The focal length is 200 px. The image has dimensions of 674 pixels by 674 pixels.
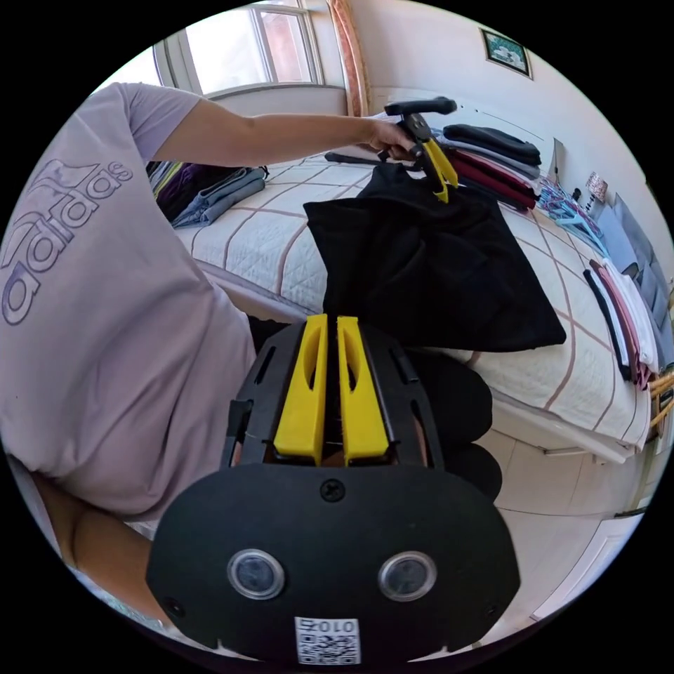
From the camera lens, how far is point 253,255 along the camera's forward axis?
34.5cm

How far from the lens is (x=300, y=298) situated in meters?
0.334

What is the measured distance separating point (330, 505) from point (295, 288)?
32.7 centimetres

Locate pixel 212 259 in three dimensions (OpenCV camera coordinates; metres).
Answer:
(-0.304, -0.206, 0.400)

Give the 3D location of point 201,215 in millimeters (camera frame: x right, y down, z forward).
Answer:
(-387, -364, 411)

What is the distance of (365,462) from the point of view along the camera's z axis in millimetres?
61

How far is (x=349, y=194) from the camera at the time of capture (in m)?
0.365

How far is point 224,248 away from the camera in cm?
37.7

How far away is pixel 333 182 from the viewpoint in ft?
1.378

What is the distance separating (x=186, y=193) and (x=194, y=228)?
113 mm

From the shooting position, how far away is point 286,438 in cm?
6.3

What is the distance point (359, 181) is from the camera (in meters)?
0.408

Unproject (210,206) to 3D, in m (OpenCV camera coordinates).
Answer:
(-0.334, -0.363, 0.380)

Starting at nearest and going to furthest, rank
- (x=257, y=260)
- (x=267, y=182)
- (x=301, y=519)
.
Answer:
1. (x=301, y=519)
2. (x=257, y=260)
3. (x=267, y=182)

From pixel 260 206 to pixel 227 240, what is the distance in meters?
0.123

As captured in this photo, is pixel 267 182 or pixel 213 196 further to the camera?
pixel 267 182

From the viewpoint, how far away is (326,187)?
409mm

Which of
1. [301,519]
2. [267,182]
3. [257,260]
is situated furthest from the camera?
[267,182]

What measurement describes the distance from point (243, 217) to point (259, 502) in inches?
20.76

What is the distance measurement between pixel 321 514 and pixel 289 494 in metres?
0.010

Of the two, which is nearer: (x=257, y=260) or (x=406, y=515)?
(x=406, y=515)

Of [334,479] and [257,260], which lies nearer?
[334,479]

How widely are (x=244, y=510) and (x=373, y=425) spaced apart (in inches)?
1.97
